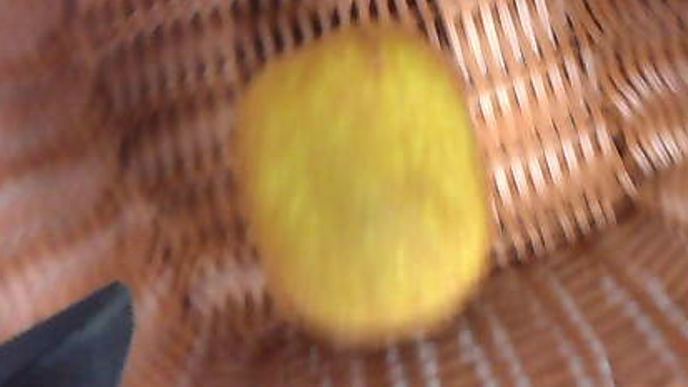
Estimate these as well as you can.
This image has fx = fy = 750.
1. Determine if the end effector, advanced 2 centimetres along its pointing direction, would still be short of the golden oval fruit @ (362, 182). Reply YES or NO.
YES
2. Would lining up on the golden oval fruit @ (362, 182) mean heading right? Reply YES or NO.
NO
